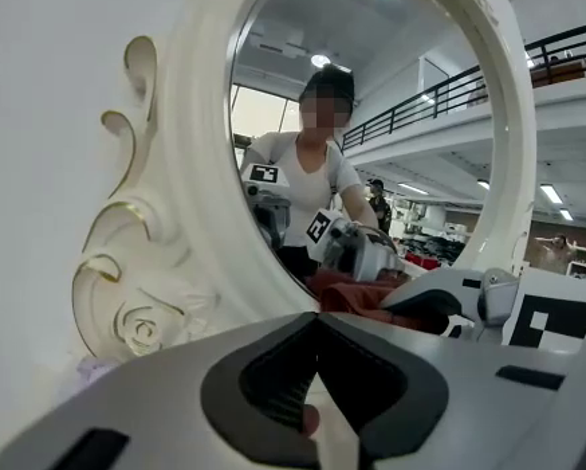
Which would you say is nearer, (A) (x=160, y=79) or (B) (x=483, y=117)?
(A) (x=160, y=79)

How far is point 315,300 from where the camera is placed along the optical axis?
20.7 cm

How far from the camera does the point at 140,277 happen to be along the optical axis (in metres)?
0.145

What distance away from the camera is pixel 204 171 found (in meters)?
0.137

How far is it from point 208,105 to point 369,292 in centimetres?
21.6

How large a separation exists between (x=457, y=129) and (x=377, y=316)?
10.770 ft

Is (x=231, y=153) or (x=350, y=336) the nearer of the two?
(x=350, y=336)

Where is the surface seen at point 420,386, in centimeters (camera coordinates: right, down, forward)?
(3.5, 4.5, 4.5)

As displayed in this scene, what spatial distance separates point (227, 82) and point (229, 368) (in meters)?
0.171

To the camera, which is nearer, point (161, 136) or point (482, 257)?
point (161, 136)

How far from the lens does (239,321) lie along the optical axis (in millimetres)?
173

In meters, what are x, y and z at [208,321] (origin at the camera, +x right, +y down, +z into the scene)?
(-0.074, 0.076, 0.167)

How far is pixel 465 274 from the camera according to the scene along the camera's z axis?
0.423ft

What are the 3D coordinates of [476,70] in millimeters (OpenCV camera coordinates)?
(2715, -2420, 1715)

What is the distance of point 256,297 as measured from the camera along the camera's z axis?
17.3 centimetres

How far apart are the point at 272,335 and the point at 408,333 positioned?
60mm

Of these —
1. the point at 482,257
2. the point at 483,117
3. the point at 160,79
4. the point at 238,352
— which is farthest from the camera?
the point at 483,117

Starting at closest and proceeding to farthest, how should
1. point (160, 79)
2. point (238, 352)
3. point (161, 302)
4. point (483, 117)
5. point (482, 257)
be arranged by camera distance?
point (238, 352)
point (160, 79)
point (161, 302)
point (482, 257)
point (483, 117)

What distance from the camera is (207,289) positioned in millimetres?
160

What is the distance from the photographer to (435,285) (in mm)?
149

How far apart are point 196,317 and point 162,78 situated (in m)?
0.189

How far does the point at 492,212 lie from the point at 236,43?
43.0cm

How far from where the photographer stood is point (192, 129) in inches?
4.96
